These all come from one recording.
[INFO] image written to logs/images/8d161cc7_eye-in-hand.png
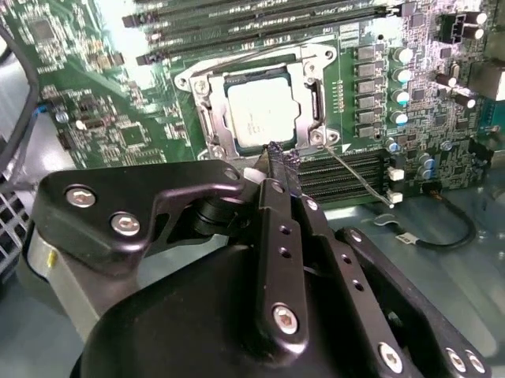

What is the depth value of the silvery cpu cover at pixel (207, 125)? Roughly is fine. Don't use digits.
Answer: Twenty-one centimetres.
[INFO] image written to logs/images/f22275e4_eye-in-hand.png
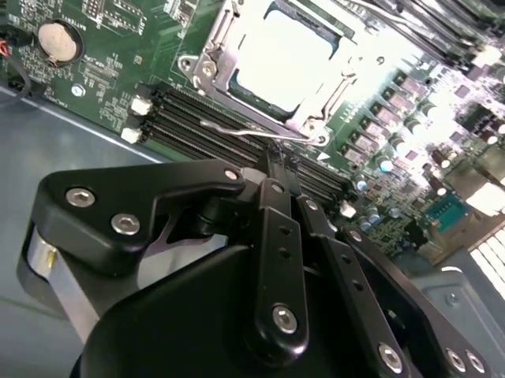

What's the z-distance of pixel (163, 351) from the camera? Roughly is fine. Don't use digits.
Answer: Five centimetres.
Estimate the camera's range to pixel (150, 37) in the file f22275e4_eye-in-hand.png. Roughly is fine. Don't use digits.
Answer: Seventeen centimetres.
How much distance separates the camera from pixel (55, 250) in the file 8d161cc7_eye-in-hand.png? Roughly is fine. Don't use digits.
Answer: Seven centimetres.
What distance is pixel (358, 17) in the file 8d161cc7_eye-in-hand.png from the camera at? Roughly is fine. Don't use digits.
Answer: Eighteen centimetres.
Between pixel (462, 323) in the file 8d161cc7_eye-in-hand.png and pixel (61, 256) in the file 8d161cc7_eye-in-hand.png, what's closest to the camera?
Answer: Pixel (61, 256) in the file 8d161cc7_eye-in-hand.png.
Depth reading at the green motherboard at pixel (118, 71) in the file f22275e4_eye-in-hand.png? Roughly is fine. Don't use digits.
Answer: Eighteen centimetres.
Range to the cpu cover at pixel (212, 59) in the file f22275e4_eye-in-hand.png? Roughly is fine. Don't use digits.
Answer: Seventeen centimetres.
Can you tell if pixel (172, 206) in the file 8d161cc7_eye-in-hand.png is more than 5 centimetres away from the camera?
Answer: Yes.
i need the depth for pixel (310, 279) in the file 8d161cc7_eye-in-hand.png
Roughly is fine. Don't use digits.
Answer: Nine centimetres.
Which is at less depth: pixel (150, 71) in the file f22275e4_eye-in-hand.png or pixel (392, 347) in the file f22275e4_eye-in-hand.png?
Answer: Pixel (392, 347) in the file f22275e4_eye-in-hand.png.
